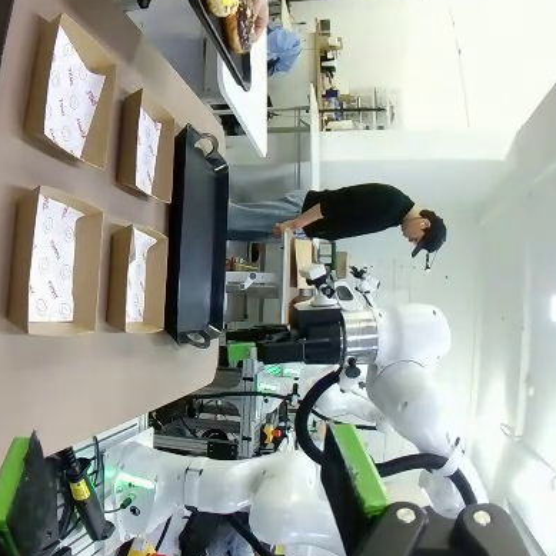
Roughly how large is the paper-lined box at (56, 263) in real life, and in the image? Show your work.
Actual size ≈ 15.5 cm
Endpoints: (49, 334), (63, 193)
Size in the image = √((63 - 49)² + (334 - 193)²) = 142 px
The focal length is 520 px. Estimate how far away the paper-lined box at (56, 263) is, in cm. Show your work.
Distance from the camera = focal length · actual size / size in the image = 520 · 15.5 / 142 = 56.8 cm
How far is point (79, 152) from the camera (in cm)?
58.8
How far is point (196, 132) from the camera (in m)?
0.957
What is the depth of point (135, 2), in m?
1.551
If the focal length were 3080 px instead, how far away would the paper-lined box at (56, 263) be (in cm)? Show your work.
Distance from the camera = focal length · actual size / size in the image = 3080 · 15.5 / 142 = 336.2 cm
